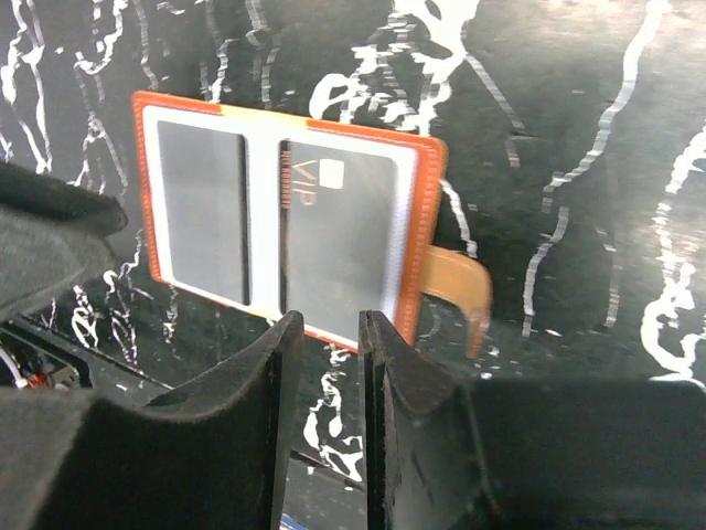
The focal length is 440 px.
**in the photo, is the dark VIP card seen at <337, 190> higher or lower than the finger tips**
higher

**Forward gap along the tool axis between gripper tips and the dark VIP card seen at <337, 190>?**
0.054 meters

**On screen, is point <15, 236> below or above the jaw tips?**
above

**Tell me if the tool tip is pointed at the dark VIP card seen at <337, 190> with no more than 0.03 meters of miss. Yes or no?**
yes

